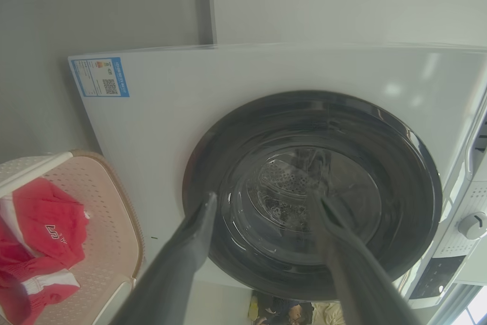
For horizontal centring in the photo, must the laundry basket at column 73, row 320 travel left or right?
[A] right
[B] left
A
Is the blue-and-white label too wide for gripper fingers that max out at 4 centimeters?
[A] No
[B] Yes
B
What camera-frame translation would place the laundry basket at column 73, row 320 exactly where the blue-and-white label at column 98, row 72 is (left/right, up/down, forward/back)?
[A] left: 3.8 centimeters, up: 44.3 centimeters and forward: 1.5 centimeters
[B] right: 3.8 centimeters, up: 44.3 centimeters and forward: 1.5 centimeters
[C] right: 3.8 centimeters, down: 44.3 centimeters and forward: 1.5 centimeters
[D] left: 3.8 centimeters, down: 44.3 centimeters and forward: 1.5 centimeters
B
